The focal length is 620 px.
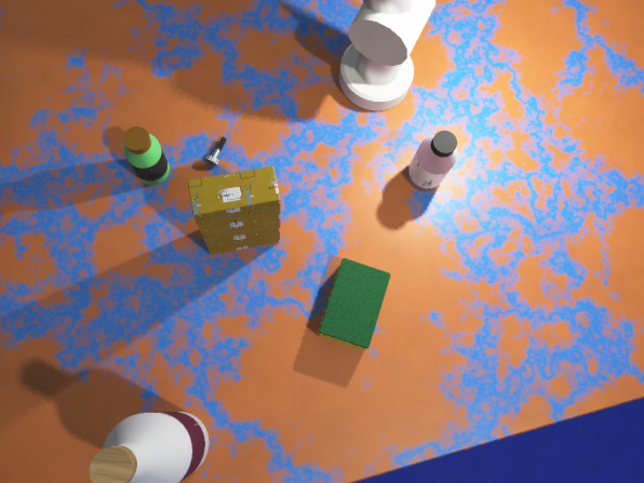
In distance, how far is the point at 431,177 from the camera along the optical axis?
797 millimetres

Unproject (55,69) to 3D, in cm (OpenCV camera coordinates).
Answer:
(-36.3, -23.4, 85.9)

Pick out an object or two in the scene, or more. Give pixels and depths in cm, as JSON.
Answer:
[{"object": "box", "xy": [237, 209], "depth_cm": 65.0}, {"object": "bottle", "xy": [149, 454], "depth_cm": 51.8}]

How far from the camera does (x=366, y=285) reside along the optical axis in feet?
2.532

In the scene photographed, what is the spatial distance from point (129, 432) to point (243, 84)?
51.2cm

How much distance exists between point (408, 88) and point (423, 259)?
0.243 m

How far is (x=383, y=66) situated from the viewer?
799 millimetres

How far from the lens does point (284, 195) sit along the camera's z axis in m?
0.835

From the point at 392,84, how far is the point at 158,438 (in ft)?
1.798

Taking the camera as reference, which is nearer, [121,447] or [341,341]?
[121,447]

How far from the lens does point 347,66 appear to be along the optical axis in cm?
85.2

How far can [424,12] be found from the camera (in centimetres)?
72.7

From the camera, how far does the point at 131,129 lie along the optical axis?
0.737 meters

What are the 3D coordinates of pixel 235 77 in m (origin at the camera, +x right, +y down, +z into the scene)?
(-0.122, -0.230, 0.875)

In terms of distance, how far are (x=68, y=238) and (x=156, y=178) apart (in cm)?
13.3

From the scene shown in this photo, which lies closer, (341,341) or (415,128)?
(341,341)

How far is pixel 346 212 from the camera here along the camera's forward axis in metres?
0.835

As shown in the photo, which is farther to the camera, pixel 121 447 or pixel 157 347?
pixel 157 347
